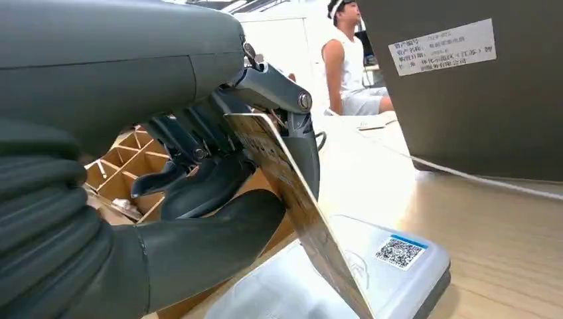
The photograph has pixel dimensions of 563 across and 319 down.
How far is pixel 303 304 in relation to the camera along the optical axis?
0.141m

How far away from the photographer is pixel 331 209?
27.9cm

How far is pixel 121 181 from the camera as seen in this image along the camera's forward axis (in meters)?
0.243

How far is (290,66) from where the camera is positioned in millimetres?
633
